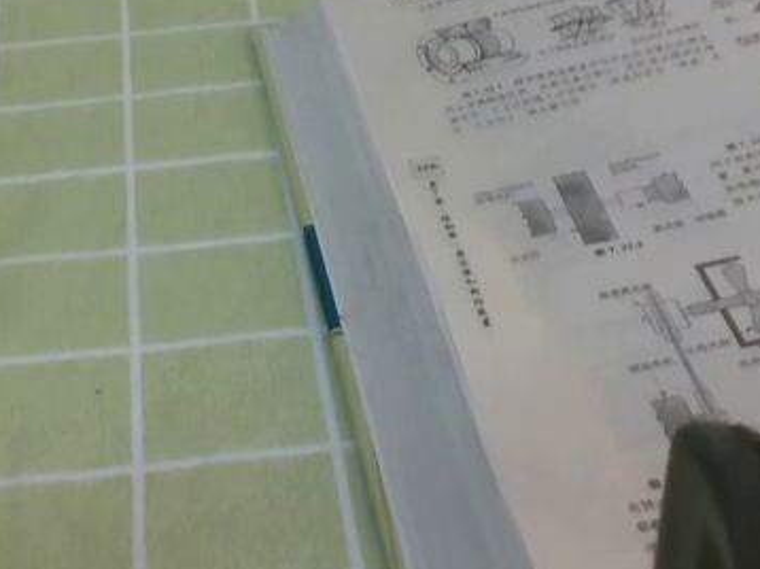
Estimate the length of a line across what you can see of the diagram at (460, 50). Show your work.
Physical size ≈ 3.1 cm
Edge pixels: (422, 64), (508, 35)
Size in pixels = √((508 − 422)² + (64 − 35)²) = 91 px
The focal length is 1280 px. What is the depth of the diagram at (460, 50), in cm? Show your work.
Depth = focal length × physical size ÷ size in pixels = 1280 × 3.1 ÷ 91 = 43.6 cm
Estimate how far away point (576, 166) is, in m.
0.368
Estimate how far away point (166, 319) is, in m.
0.362
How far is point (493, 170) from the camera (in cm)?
37.2
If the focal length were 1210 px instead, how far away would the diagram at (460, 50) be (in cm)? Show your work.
Depth = focal length × physical size ÷ size in pixels = 1210 × 3.1 ÷ 91 = 41.2 cm
